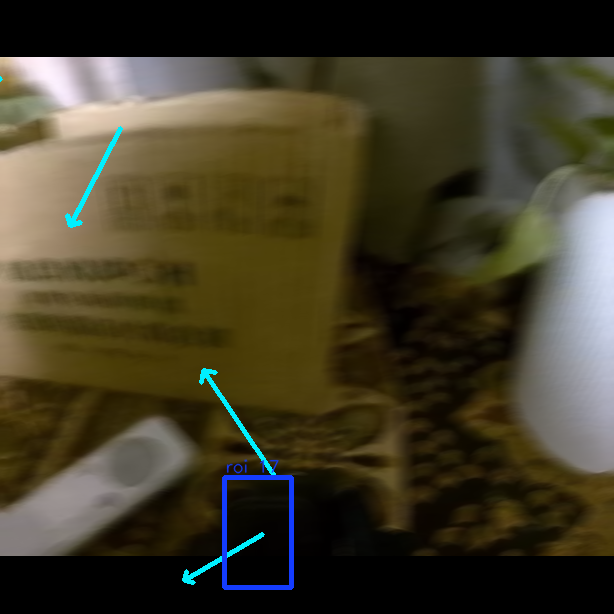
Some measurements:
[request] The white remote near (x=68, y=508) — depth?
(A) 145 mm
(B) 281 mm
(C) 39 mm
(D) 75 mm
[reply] A
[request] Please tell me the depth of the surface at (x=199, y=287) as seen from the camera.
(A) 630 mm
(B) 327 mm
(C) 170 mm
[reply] C
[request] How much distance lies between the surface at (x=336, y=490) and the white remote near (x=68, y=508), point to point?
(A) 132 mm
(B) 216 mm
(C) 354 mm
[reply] A
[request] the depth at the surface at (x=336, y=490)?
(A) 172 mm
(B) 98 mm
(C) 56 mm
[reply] B
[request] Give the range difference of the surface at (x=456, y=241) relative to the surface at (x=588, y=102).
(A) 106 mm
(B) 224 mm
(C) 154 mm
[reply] A
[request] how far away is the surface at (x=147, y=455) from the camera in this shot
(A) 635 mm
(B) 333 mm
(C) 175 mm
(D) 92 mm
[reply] C
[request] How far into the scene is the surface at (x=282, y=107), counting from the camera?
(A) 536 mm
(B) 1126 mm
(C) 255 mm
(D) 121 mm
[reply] C
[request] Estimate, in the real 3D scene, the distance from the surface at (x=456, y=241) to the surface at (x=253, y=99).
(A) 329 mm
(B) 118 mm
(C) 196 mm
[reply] C
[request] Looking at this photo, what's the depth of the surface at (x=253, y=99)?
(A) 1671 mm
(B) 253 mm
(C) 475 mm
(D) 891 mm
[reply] B
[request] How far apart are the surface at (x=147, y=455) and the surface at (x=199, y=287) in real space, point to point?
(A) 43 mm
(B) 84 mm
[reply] B
